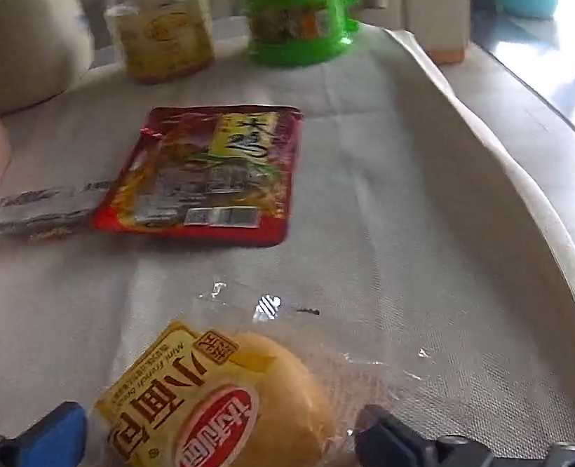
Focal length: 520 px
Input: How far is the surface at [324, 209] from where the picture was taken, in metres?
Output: 0.251 meters
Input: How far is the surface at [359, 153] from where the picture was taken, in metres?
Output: 0.283 meters
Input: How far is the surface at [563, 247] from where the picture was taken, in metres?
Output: 0.201 meters
